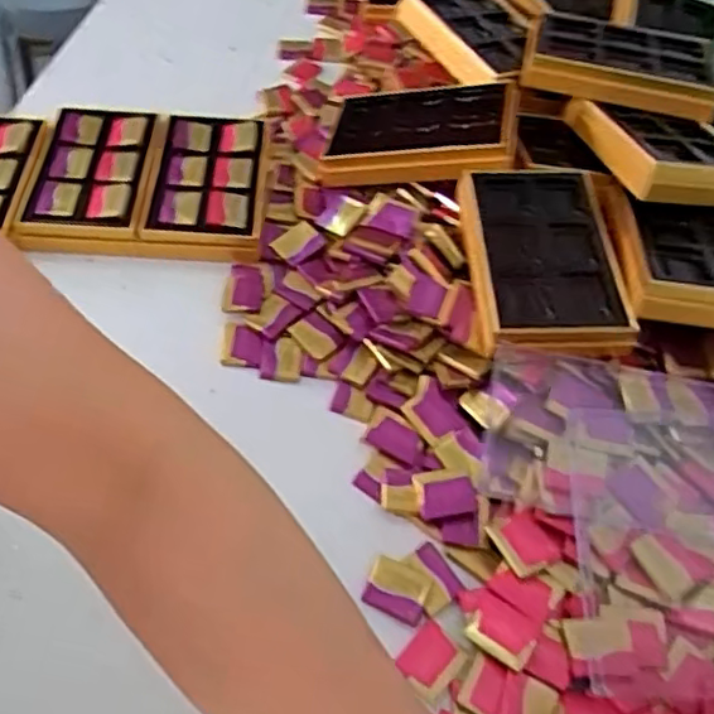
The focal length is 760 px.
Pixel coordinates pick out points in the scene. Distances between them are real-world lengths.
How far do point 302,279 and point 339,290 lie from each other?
4.5 centimetres

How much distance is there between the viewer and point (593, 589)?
1.675ft

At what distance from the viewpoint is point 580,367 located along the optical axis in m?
0.563

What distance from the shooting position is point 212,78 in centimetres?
83.6

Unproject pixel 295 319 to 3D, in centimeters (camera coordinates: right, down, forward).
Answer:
(-5.1, -3.2, 62.4)

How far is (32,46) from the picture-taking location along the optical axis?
1548 mm

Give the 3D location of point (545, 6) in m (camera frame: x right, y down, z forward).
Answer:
(0.200, -0.373, 0.792)

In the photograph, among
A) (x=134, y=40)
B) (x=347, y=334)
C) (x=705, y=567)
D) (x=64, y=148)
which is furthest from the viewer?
(x=134, y=40)

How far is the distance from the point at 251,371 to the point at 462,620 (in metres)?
0.239

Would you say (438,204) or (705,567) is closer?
(705,567)

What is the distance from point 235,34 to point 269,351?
466 mm

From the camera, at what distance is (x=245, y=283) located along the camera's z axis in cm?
65.1

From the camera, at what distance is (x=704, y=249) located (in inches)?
22.91

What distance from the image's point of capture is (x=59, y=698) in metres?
0.464

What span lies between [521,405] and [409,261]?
0.150 metres

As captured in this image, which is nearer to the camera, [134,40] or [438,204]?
[438,204]

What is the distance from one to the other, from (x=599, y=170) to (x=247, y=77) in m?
0.396

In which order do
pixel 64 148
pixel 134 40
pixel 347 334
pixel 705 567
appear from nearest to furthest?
pixel 705 567
pixel 347 334
pixel 64 148
pixel 134 40

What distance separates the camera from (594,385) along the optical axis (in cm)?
56.2

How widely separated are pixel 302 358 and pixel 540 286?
194 millimetres

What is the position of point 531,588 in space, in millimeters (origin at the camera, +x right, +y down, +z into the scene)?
(110, 146, 502)

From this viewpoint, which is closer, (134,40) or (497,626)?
(497,626)

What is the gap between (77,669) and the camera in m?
0.474
